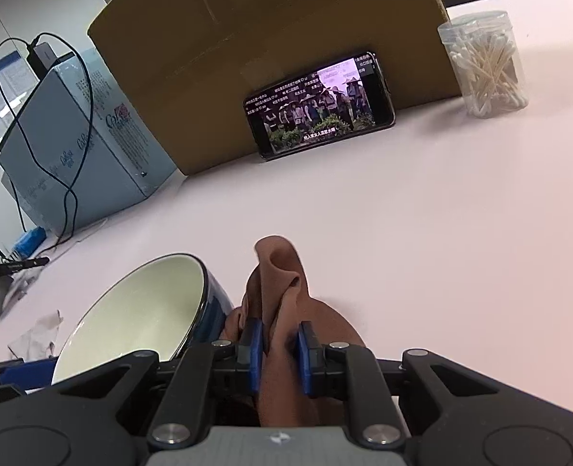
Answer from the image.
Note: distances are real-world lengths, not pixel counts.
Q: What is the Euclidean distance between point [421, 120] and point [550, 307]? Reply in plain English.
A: The segment joining point [421, 120] and point [550, 307] has a length of 23.6 cm.
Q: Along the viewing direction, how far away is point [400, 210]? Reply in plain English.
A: The photo places point [400, 210] at a depth of 23.0 cm.
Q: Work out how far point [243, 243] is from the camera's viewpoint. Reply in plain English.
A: The camera depth at point [243, 243] is 30.0 cm.
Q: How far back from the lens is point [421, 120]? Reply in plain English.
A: Measured from the camera, point [421, 120] is 31.3 cm away.
